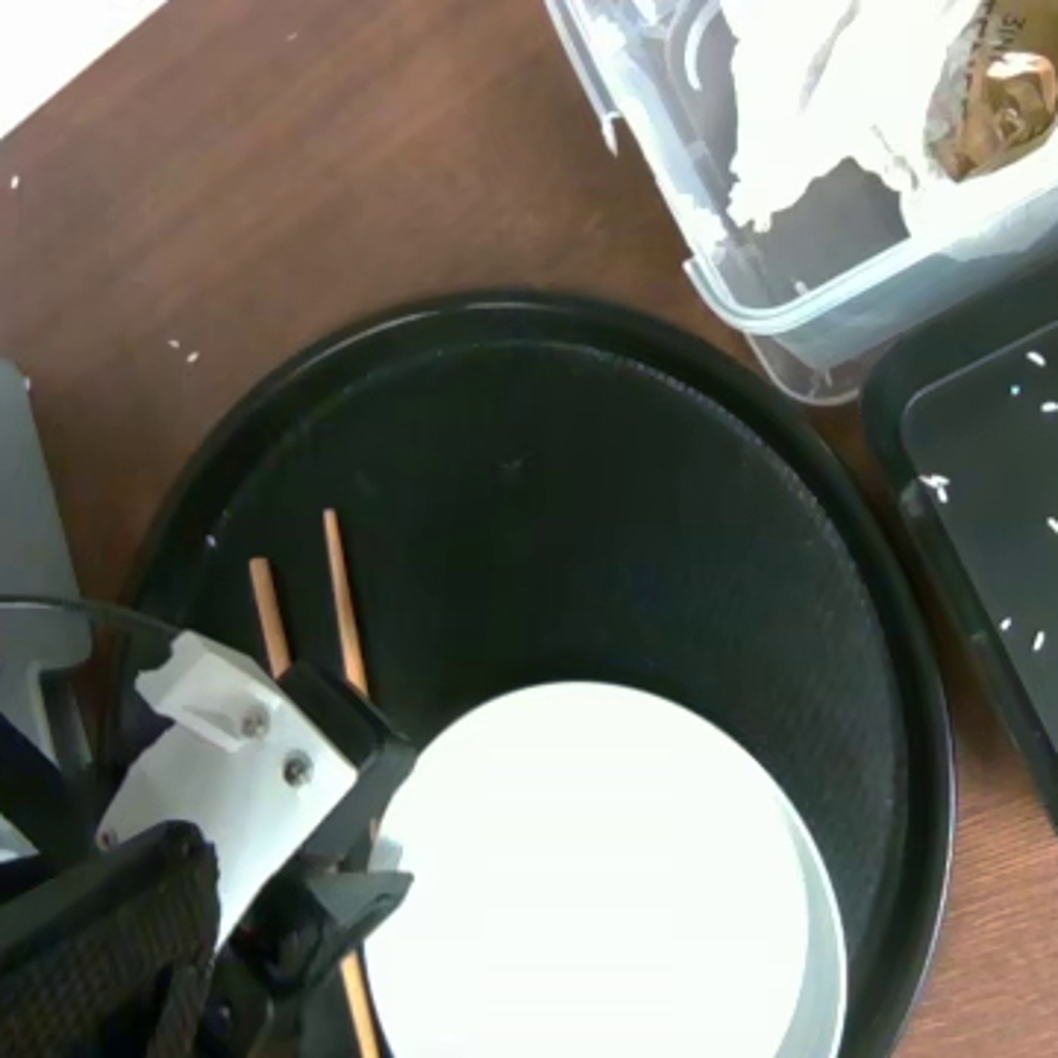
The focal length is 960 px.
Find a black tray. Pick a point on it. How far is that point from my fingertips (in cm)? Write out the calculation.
Where the fingertips would meet: at (663, 877), depth ≈ 9.5 cm
Black tray: at (609, 527), depth ≈ 36.9 cm
Ahead = object depth - fingertip depth = 36.9 - 9.5 = 27.4 cm
Right of the fingertips ≈ -2.1 cm
Down from the fingertips ≈ -3.4 cm
Distance = sqrt(ahead^2 + right^2 + down^2) = sqrt(27.4^2 + (-2.1)^2 + (-3.4)^2) = 27.7 cm
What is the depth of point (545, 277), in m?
0.39
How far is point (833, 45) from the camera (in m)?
0.33
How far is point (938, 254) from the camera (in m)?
0.27
